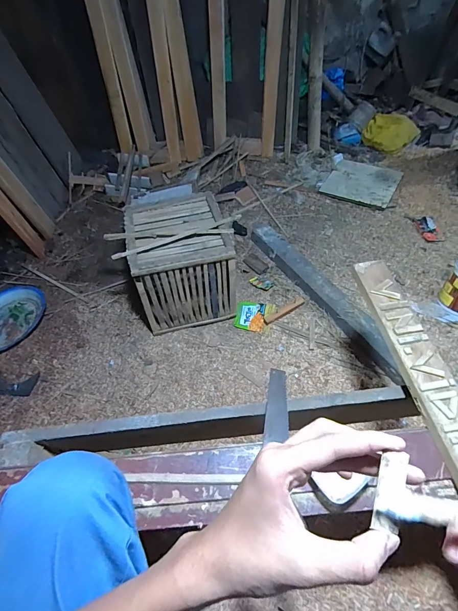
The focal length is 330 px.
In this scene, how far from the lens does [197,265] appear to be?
1.280 meters

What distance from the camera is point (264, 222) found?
194.4 centimetres

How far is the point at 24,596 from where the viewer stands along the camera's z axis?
26.4 centimetres

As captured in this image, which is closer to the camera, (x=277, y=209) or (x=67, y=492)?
(x=67, y=492)

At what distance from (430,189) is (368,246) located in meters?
0.583

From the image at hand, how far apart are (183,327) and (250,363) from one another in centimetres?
35.2

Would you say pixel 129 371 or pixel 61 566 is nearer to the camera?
pixel 61 566

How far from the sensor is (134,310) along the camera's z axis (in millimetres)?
1567

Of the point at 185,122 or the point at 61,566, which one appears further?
the point at 185,122

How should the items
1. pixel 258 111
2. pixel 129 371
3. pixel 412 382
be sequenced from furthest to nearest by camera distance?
pixel 258 111, pixel 129 371, pixel 412 382

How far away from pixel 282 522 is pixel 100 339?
147.6cm

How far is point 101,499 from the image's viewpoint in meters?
0.290

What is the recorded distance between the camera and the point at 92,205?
2.111 metres

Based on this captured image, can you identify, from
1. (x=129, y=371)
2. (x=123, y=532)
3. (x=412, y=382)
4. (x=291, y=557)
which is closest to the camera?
(x=291, y=557)

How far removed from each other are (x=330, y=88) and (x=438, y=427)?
242.7cm

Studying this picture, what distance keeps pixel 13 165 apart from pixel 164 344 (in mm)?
1319

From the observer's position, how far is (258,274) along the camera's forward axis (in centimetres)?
169.9

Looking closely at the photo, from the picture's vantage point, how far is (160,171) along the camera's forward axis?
2.306m

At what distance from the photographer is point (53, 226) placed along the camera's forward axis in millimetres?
2053

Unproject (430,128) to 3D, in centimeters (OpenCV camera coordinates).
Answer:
(139.2, -122.2, 228.2)

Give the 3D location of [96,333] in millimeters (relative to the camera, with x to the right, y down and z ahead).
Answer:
(-622, 134, 1558)

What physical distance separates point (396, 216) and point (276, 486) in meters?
2.020

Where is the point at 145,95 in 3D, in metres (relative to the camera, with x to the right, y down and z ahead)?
(-0.563, -1.413, 2.227)
